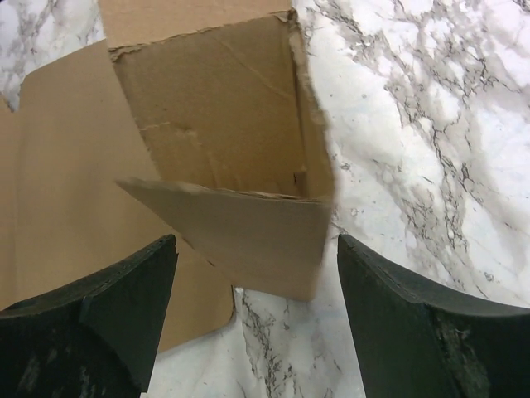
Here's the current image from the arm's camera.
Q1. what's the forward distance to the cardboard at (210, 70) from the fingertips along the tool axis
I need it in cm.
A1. 1.4 centimeters.

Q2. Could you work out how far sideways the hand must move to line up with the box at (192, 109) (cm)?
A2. Left by 1.9 centimeters.

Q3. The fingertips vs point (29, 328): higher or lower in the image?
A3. Higher.

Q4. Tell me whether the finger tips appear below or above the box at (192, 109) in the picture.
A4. Below.

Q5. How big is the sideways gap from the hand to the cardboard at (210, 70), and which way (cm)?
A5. Left by 1.2 centimeters.

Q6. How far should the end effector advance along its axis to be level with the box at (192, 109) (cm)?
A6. 1.0 centimeters.

